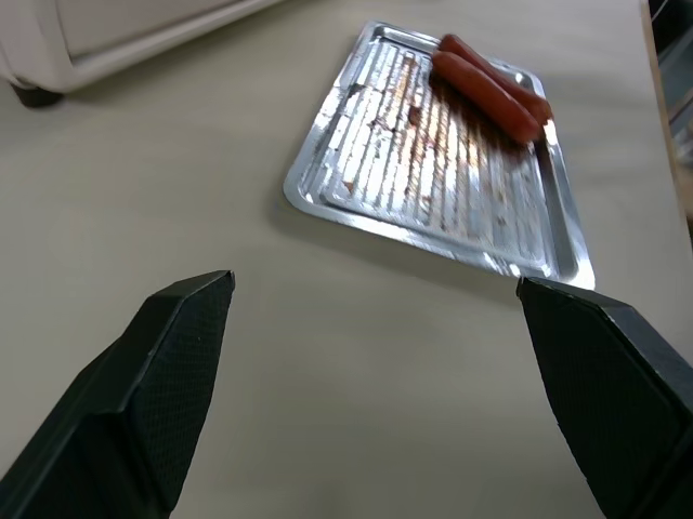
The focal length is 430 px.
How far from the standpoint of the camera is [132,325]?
0.223 ft

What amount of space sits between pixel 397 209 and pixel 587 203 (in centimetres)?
12.1

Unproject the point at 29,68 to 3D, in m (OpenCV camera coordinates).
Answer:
(-0.132, -0.081, 0.176)

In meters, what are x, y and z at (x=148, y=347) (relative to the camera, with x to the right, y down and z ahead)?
(-0.030, 0.013, 0.064)

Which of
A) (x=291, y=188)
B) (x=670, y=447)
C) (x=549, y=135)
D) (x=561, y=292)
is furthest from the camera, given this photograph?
(x=549, y=135)

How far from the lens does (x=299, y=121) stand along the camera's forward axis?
0.757 ft

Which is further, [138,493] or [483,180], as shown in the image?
[483,180]

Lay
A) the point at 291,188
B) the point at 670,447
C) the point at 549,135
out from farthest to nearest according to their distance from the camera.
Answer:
the point at 549,135 → the point at 291,188 → the point at 670,447

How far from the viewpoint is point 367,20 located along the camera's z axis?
13.09 inches

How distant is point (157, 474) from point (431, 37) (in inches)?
13.96

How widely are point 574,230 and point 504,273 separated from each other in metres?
0.064

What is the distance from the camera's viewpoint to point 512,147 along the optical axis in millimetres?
269

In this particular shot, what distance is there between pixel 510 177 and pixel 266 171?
143 millimetres

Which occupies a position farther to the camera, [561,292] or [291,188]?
[291,188]

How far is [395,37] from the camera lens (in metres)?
0.323

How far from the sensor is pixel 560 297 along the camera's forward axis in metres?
0.084

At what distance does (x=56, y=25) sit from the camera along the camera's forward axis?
165 mm

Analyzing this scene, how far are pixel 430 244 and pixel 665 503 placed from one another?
145 mm

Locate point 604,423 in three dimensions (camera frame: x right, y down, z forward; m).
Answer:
(0.041, 0.026, 0.068)

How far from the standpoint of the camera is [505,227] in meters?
0.221

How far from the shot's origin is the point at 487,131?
27.3 centimetres

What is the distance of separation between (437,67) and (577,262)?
16.8 centimetres

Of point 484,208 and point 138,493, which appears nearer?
point 138,493
